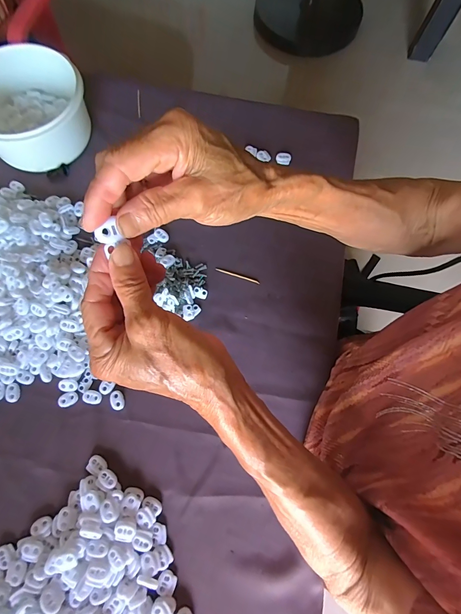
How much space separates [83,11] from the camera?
1698mm

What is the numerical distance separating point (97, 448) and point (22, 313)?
18.7 cm

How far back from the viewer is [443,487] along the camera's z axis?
0.21 m

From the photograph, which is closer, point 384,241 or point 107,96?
point 384,241

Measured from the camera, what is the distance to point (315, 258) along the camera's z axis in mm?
424

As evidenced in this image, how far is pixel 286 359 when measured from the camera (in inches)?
15.96

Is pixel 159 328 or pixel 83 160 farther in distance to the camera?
pixel 83 160

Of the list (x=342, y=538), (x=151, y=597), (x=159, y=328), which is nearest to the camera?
(x=159, y=328)

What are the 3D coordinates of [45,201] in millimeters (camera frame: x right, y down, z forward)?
(-260, -147, 442)

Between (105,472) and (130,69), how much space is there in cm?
243.2

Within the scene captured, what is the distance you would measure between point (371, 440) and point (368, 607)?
121 millimetres

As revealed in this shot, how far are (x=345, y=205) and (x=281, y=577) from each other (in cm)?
37.5

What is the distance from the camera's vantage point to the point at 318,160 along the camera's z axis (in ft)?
1.63

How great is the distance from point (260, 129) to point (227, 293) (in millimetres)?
266

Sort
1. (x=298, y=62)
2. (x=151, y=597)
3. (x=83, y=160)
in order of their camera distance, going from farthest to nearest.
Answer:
(x=298, y=62)
(x=83, y=160)
(x=151, y=597)

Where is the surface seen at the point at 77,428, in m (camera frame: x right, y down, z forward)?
(-0.180, 0.143, 0.361)

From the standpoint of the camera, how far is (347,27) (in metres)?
1.26

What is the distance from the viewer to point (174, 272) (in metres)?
0.42

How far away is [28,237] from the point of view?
1.336 ft

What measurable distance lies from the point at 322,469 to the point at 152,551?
8.28 inches

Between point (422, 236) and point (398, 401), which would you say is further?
point (422, 236)

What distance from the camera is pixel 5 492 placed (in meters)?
0.33

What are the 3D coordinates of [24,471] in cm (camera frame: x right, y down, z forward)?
(-23.3, 18.6, 34.3)
